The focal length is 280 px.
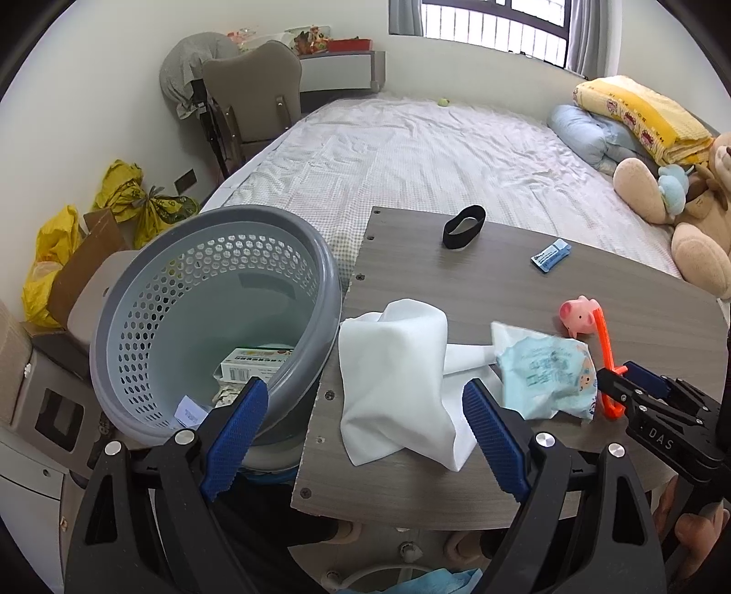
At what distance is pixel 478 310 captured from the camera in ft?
0.750

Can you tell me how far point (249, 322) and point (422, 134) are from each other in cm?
75.2

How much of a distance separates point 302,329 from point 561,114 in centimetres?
161.7

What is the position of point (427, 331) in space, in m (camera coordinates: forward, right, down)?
(0.154, 0.035, 0.014)

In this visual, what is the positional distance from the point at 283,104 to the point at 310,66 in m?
0.294

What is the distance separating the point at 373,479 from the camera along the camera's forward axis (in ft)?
0.496

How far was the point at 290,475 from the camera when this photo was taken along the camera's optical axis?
1.256 ft

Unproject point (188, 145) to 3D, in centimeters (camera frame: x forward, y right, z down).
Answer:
(114.4, -98.7, -89.4)

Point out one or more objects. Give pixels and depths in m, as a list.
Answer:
- small box (256,363): 0.375 m
- wooden table (503,283): 0.246 m
- grey perforated basket (137,320): 0.252 m
- bed (434,156): 0.636 m
- light-blue wipes packet (548,379): 0.153 m
- white cloth (398,379): 0.145 m

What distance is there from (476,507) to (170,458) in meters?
0.170

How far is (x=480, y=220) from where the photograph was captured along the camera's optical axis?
0.935ft

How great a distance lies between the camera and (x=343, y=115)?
0.887 meters

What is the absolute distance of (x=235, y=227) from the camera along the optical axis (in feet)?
0.975

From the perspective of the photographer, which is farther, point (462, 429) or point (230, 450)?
point (462, 429)

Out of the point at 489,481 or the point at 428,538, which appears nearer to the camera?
the point at 489,481

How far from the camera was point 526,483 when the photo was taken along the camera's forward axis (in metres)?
0.055

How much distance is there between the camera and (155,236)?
3.115 feet

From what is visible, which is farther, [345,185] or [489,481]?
[345,185]
